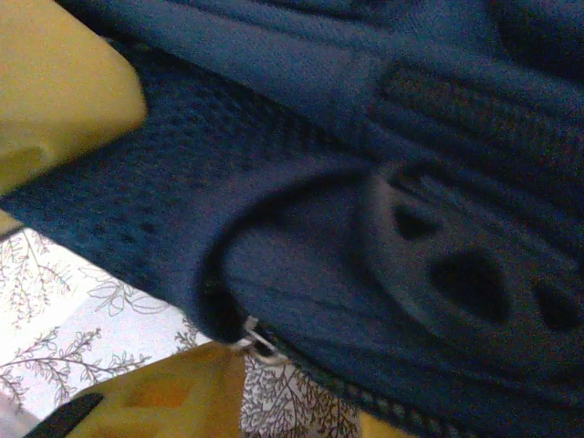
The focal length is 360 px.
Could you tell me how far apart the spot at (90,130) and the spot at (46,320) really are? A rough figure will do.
They're about 16 centimeters apart.
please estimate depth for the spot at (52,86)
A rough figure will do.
Estimated at 5 centimeters.
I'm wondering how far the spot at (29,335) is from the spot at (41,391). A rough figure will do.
About 3 centimeters, straight-line.
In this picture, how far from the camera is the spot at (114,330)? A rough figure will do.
The depth is 16 centimeters.
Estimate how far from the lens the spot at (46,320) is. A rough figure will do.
Somewhere near 18 centimeters.
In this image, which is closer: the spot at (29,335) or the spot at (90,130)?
The spot at (90,130) is closer.
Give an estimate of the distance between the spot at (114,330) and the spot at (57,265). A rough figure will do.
The distance is about 6 centimeters.
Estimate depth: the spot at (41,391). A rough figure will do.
About 16 centimeters from the camera.
